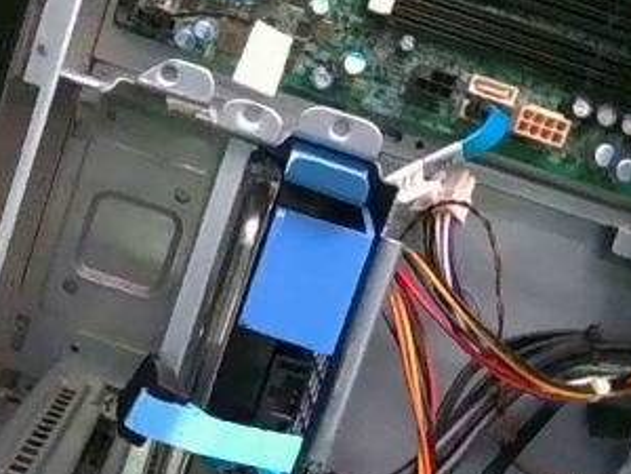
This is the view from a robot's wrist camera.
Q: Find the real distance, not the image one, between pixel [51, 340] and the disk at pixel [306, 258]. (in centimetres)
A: I get 19.0 centimetres.
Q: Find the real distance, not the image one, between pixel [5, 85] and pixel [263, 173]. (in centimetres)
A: I get 5.8 centimetres.
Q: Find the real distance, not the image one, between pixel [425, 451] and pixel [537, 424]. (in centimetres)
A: I get 9.3 centimetres.
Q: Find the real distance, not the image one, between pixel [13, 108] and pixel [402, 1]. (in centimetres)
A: I get 18.5 centimetres.
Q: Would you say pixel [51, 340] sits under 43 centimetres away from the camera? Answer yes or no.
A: yes
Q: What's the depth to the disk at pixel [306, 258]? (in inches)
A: Maybe 6.9 inches.
